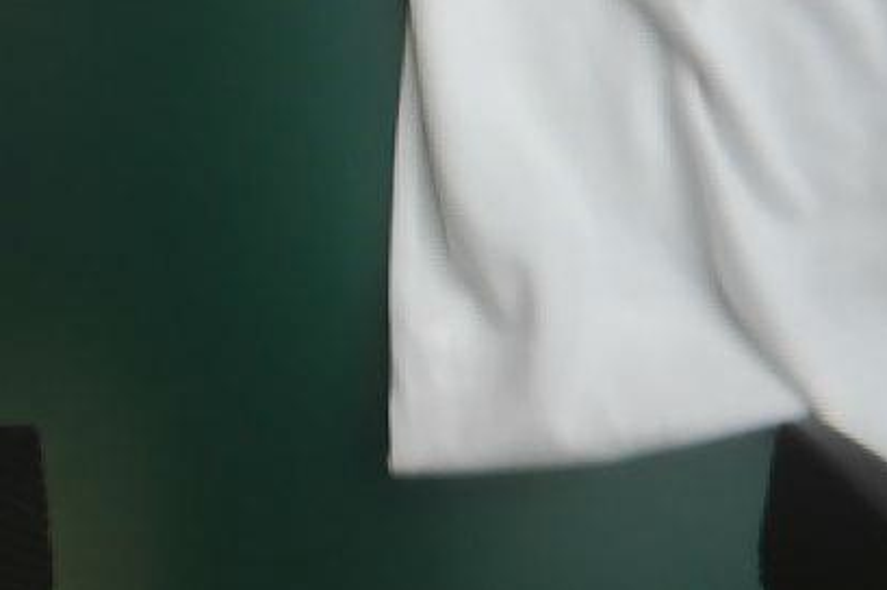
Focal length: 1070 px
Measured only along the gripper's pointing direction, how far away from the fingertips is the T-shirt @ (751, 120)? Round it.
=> 0.23 m
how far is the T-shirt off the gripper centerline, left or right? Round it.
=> Right by 0.11 m
